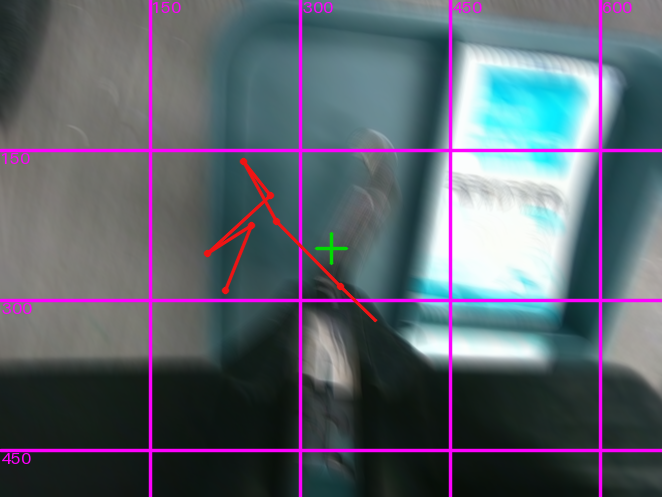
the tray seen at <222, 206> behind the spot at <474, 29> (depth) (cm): 3.1
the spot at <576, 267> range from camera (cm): 16.4
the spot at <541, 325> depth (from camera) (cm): 16.8
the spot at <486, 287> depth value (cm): 16.8
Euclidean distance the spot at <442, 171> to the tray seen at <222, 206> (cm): 8.4
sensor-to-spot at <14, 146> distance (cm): 15.8
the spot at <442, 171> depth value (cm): 15.3
